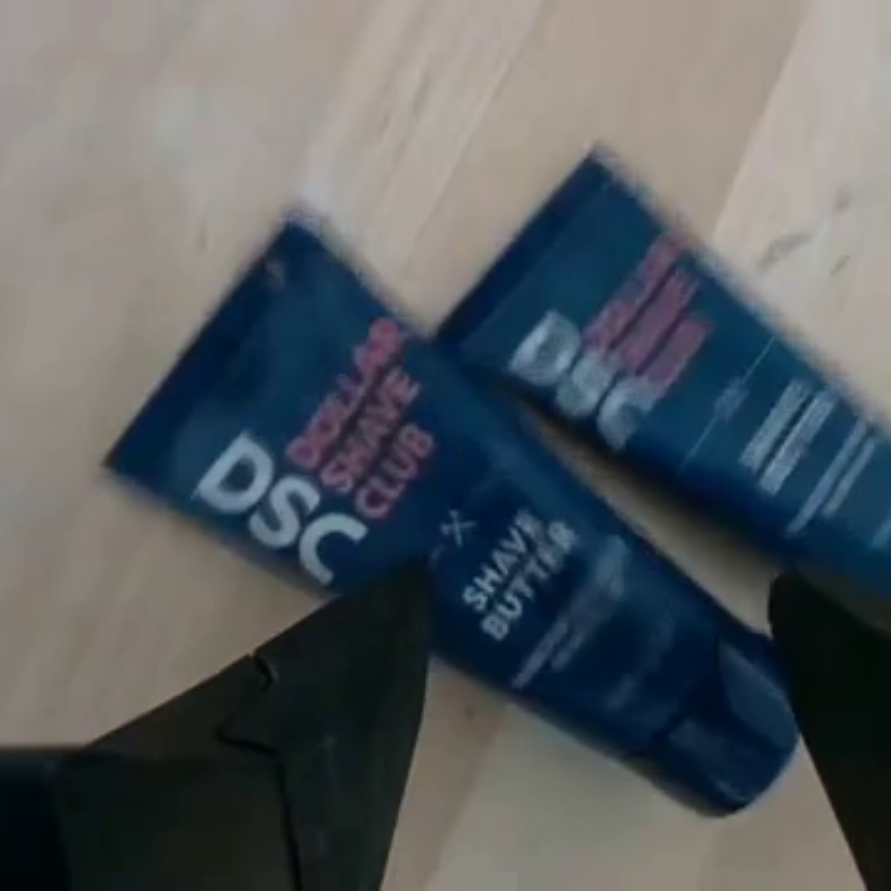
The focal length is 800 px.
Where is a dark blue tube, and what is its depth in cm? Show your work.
Pixel: (315, 436)
Edge pixels: (195, 338), (775, 773)
Size in pixels = sqrt((775 - 195)**2 + (773 - 338)**2) = 725 px
Physical size ~ 9.9 cm
Depth = focal length * physical size / size in pixels = 800 * 9.9 / 725 = 10.9 cm
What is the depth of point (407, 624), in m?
0.088
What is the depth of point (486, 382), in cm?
12.3
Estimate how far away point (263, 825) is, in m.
0.054
